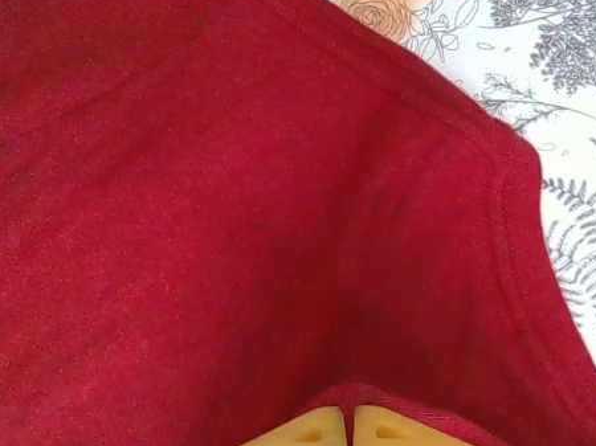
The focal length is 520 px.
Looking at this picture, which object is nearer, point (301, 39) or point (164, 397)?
point (164, 397)

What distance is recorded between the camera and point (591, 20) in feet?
0.831

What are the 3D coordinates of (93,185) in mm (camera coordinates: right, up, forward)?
(-93, 17, 245)

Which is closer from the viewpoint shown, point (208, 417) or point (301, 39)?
point (208, 417)

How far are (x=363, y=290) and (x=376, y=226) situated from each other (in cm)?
3.0

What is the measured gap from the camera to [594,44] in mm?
251

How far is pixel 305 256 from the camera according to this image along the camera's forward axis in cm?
23.7

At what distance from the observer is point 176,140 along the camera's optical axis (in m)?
0.246

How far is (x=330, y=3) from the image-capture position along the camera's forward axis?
0.253 meters

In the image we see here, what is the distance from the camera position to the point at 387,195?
0.237 meters

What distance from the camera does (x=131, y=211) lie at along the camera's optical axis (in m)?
0.243

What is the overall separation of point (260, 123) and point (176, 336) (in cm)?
10.4

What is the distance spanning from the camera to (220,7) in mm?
255

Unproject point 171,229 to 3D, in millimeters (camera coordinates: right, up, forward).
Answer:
(-57, -3, 240)

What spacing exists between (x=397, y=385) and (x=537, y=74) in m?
0.166

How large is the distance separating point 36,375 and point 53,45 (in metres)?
0.153

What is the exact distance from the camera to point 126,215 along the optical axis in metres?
0.242

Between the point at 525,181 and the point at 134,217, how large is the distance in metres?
0.181

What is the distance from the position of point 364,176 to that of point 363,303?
58 mm

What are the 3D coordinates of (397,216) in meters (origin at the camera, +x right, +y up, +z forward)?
(0.046, 0.003, 0.235)
